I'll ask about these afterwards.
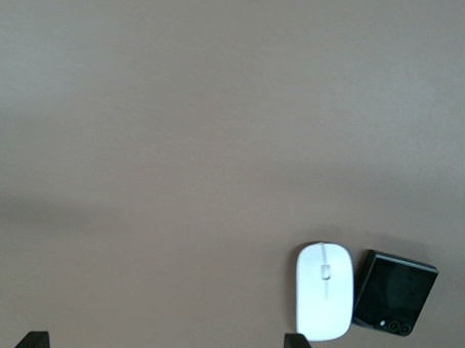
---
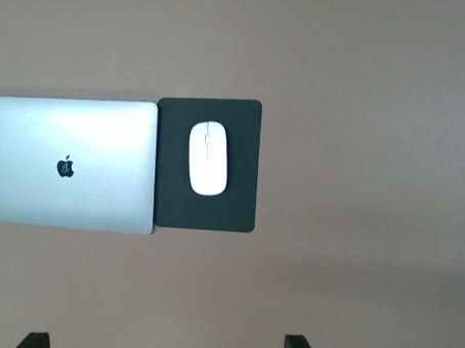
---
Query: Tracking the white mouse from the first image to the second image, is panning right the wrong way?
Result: yes
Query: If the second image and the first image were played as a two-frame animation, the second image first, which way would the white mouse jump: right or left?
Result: right
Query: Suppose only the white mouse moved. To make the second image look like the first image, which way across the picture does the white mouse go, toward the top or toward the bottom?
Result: toward the bottom
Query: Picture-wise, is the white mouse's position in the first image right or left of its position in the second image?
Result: right
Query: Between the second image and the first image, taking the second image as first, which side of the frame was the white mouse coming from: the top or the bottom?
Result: the top
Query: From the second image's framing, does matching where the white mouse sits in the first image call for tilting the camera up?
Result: yes
